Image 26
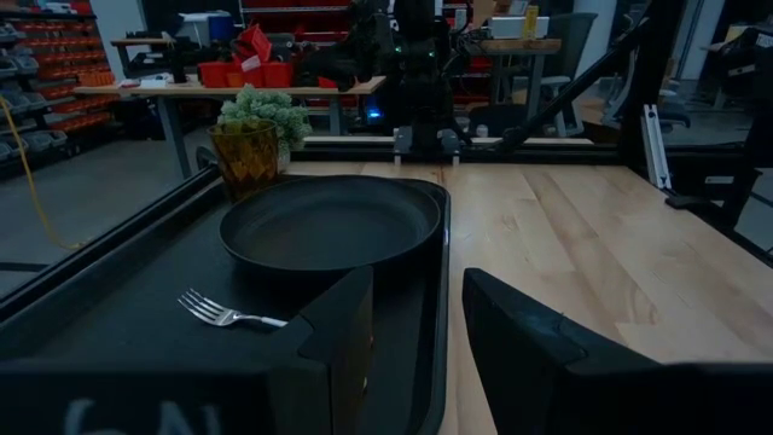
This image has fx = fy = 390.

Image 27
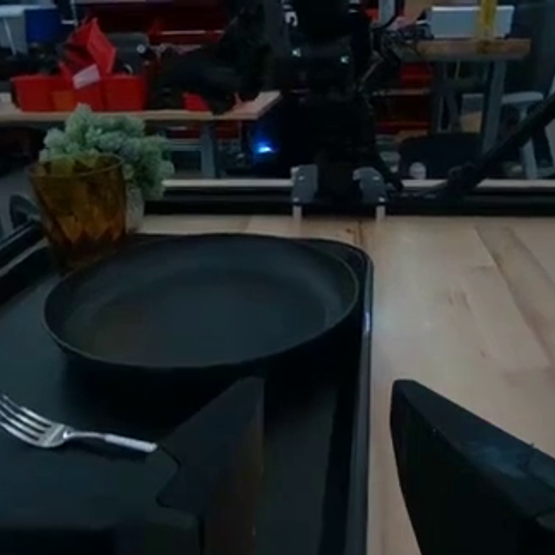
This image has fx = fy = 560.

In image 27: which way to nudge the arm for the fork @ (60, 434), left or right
left
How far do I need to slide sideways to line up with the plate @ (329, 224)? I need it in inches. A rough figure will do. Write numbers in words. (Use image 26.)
left by four inches
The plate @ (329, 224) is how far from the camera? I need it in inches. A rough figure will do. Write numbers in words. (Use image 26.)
twenty inches
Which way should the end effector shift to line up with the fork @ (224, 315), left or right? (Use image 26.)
left
